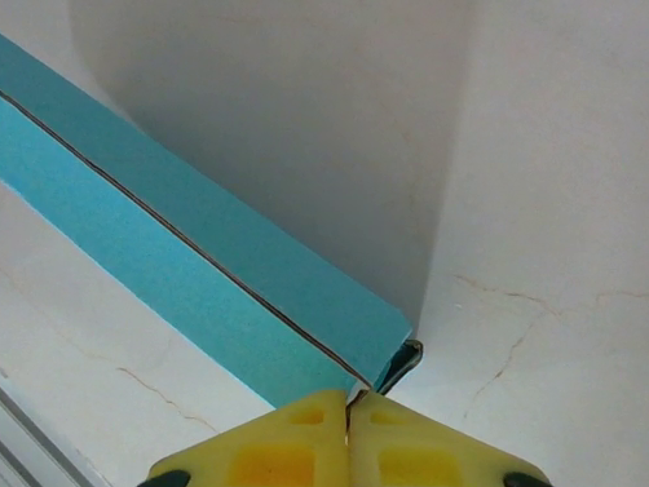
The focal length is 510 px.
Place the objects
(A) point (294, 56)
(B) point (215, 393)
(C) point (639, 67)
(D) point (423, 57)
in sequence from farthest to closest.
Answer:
(B) point (215, 393)
(A) point (294, 56)
(D) point (423, 57)
(C) point (639, 67)

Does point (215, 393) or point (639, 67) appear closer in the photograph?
point (639, 67)

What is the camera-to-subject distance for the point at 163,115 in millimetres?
258

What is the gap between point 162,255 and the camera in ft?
0.352

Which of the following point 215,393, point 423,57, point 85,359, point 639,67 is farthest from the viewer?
point 85,359

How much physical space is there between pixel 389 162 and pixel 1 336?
262 mm

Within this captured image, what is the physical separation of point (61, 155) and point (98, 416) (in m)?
0.220

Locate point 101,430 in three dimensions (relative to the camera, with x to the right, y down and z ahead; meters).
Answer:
(-0.126, 0.106, 0.291)

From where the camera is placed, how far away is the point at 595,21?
0.606 feet

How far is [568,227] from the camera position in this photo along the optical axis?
0.637 ft

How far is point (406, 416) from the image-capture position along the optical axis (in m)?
0.080

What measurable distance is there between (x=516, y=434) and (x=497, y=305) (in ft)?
0.178

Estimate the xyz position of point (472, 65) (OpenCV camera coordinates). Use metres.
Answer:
(0.060, -0.072, 0.202)

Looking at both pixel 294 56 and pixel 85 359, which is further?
pixel 85 359

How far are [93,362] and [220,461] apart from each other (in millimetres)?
253

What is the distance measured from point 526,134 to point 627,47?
46 millimetres

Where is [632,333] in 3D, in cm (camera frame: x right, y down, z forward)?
(11.7, 3.4, 18.9)

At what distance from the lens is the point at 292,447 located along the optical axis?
0.073 m

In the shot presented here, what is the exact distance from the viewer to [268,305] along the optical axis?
0.323 feet

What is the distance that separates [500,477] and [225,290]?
0.060 meters

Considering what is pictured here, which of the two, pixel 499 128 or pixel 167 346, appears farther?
pixel 167 346

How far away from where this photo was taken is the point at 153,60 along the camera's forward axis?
0.845 feet

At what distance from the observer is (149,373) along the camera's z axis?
0.902 ft
